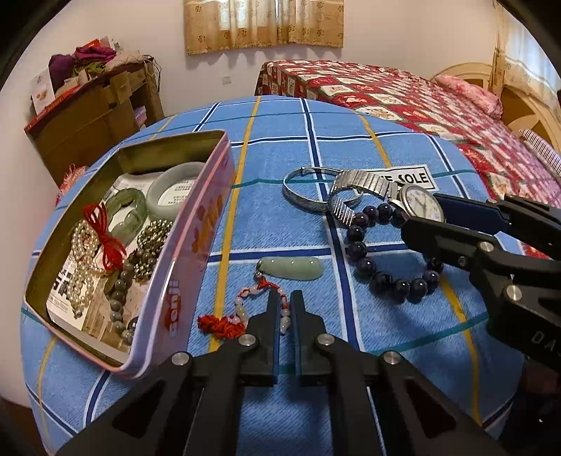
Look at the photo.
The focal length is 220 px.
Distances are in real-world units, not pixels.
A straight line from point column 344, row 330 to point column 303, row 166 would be 16.0 cm long.
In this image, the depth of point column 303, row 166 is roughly 20.8 cm.
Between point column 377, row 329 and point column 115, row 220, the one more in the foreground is point column 377, row 329.
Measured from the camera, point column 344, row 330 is 11.3 cm away.
